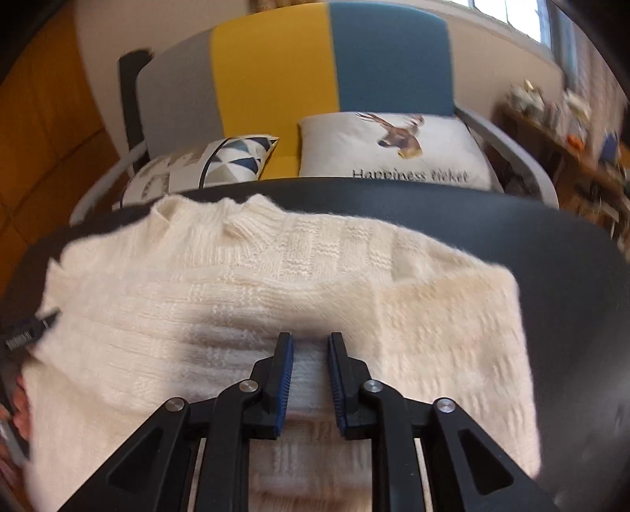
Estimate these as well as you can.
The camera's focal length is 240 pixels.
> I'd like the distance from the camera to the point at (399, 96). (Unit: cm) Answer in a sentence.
The point at (399, 96) appears at a camera distance of 53.0 centimeters.
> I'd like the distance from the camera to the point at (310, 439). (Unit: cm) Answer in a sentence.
The point at (310, 439) appears at a camera distance of 9.7 centimeters.
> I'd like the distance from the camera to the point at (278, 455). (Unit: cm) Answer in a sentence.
The point at (278, 455) appears at a camera distance of 9.2 centimeters.
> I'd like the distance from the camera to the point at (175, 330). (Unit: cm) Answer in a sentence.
The point at (175, 330) appears at a camera distance of 13.5 centimeters.
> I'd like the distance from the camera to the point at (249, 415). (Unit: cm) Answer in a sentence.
The point at (249, 415) appears at a camera distance of 6.7 centimeters.
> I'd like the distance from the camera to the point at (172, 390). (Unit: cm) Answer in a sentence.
The point at (172, 390) appears at a camera distance of 11.0 centimeters.
